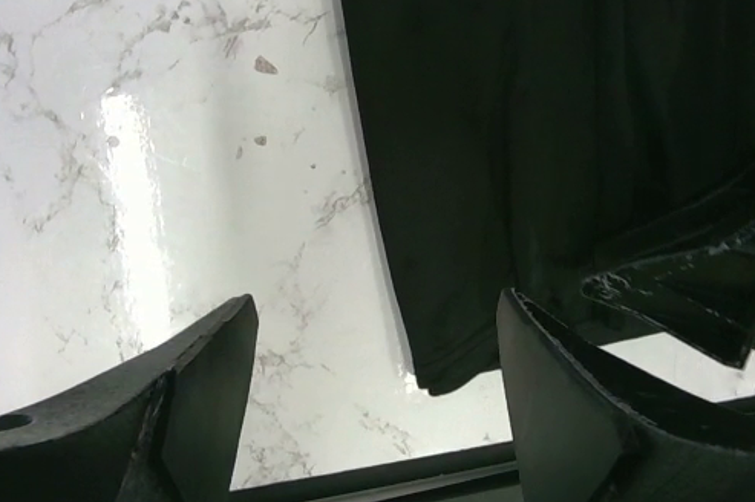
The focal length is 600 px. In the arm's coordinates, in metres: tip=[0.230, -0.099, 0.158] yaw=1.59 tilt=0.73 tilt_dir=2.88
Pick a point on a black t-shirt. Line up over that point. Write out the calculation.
Black t-shirt: at (558, 23)
Spot straight below the gripper: (303, 216)
Error right in the picture ≈ 0.128 m
Error up in the picture ≈ 0.093 m
Picture right, in the arm's axes = (cos(yaw), sin(yaw)) = (cos(1.59), sin(1.59)) = (-0.019, 1.000)
Picture up, in the arm's axes = (-sin(yaw), cos(yaw)) = (-1.000, -0.019)
Move = error right × picture right + error up × picture up = 0.128 × (-0.019, 1.000) + 0.093 × (-1.000, -0.019) = (-0.095, 0.126) m
Target = tip + move = (0.230, -0.099) + (-0.095, 0.126) = (0.135, 0.027) m
Length of the move = √((-0.095)² + 0.126²) = 0.158 m
Already lined up (within 0.02 m)? 0.158 ≥ 0.02, so no
